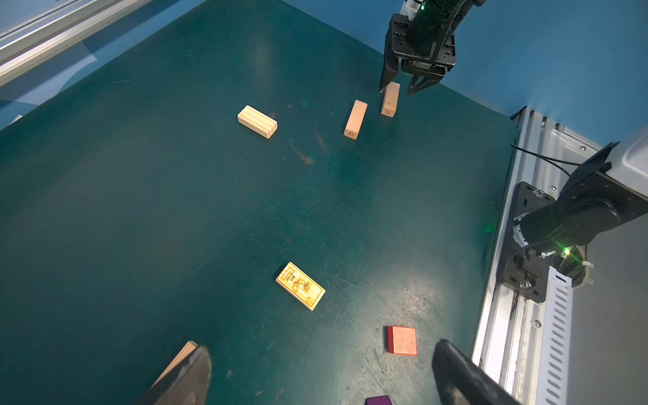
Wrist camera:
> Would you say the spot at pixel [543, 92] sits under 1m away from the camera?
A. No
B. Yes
B. Yes
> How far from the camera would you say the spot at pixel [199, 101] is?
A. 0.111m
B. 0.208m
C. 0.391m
C. 0.391m
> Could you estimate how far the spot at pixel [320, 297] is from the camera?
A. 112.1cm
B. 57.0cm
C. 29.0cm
C. 29.0cm
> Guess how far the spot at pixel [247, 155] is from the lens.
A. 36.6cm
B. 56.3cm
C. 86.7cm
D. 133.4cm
A. 36.6cm
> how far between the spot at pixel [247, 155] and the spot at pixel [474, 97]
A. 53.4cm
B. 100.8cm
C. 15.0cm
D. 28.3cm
A. 53.4cm
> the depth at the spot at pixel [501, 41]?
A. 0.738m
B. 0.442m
B. 0.442m
